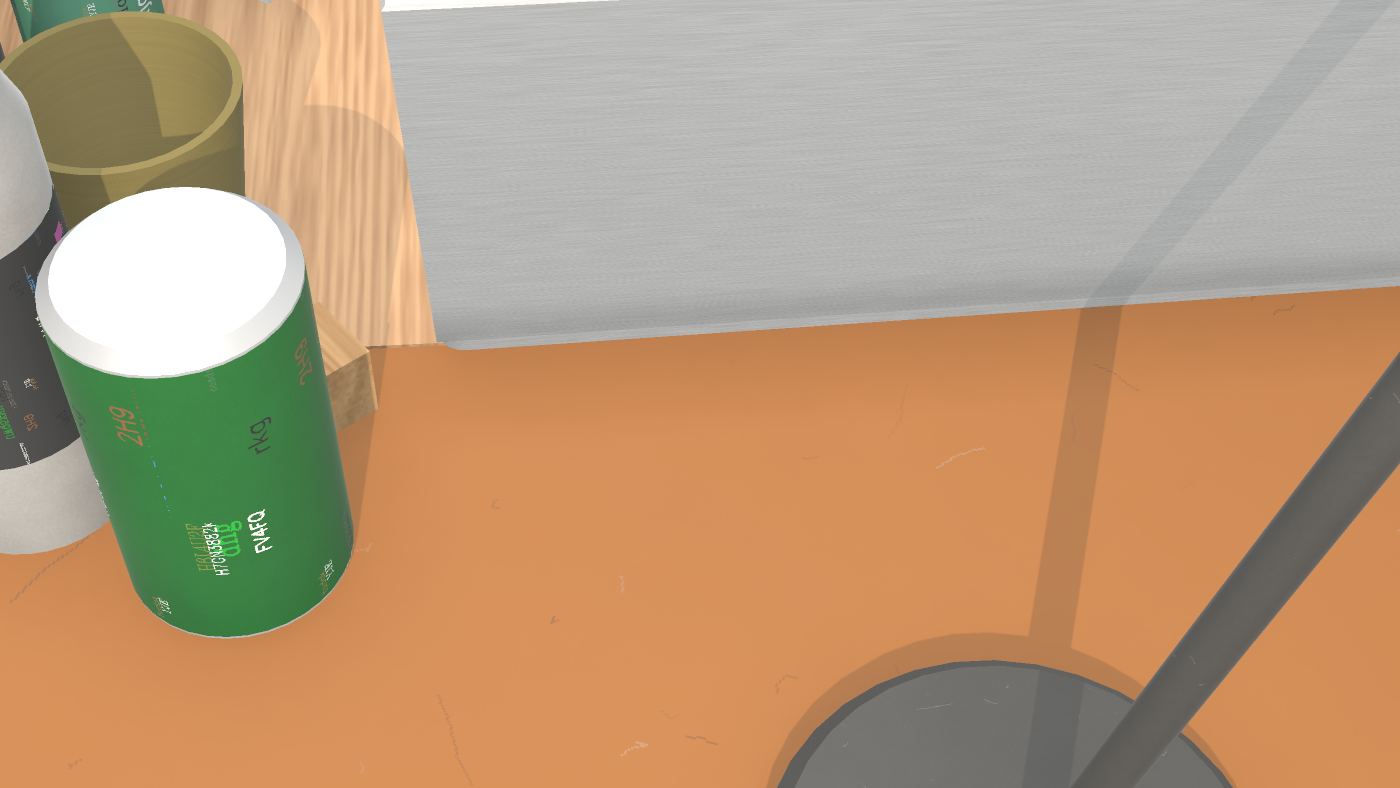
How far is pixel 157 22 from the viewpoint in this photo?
57.0cm

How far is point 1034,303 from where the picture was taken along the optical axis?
0.612 meters

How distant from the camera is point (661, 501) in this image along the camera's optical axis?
55.9cm

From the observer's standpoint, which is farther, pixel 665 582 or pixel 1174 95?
pixel 665 582

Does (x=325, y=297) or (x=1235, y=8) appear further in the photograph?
(x=325, y=297)

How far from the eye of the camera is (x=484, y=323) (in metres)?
0.575

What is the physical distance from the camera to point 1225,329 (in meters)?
0.617

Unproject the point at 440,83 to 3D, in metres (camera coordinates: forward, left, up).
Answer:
(0.419, 0.061, 0.072)

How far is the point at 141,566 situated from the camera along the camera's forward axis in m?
0.500

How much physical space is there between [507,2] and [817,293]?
214 millimetres

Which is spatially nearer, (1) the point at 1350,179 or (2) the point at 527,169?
(2) the point at 527,169

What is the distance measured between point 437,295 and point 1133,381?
232mm

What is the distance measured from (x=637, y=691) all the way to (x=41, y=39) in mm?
275

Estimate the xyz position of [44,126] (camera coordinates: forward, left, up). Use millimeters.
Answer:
(572, 209, 85)

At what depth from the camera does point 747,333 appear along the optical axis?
60.7cm

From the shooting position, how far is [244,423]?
453 mm

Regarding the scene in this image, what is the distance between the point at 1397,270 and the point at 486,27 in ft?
1.193
